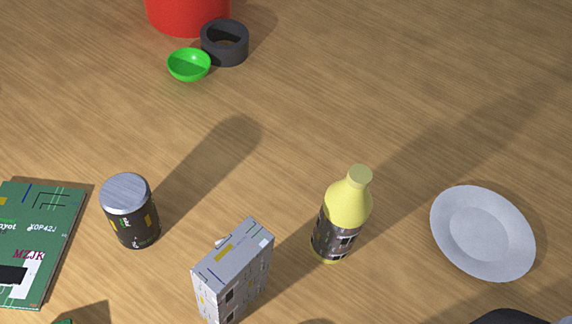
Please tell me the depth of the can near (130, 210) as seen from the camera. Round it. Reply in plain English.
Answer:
The camera sees the can near (130, 210) at a depth of 0.55 meters.
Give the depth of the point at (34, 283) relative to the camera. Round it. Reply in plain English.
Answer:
Looking through the camera, the point at (34, 283) is about 0.59 meters away.
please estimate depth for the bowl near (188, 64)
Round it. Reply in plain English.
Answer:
The depth of the bowl near (188, 64) is 0.88 meters.
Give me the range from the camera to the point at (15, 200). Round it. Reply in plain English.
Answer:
The distance between the lens and the point at (15, 200) is 0.66 meters.
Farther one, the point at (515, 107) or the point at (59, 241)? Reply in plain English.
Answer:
Of the point at (515, 107) and the point at (59, 241), the more remote from the camera is the point at (515, 107).
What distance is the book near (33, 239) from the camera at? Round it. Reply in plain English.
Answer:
Looking through the camera, the book near (33, 239) is about 0.62 meters away.
